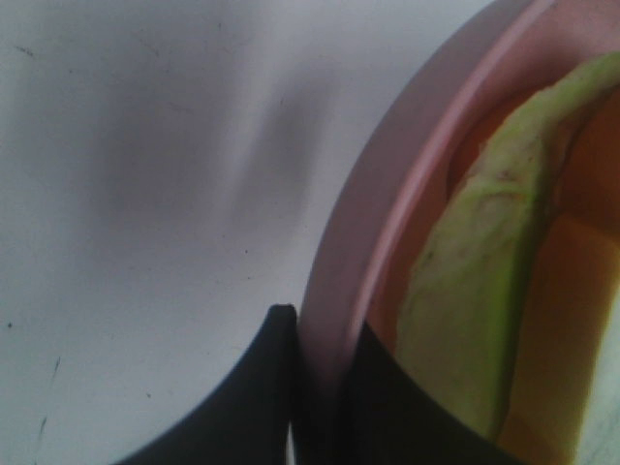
Question: Verify: pixel (148, 24) has smaller depth from the camera than pixel (380, 415). Reply YES or NO.
Answer: NO.

Question: depth from camera for pixel (294, 199)
Measure in cm.
Answer: 24.5 cm.

Question: does pixel (542, 365) sit closer to the lens than pixel (462, 76) does
Reply YES or NO.
Answer: NO.

Question: Which is at less depth: pixel (230, 123) or pixel (573, 52)?
Answer: Pixel (573, 52).

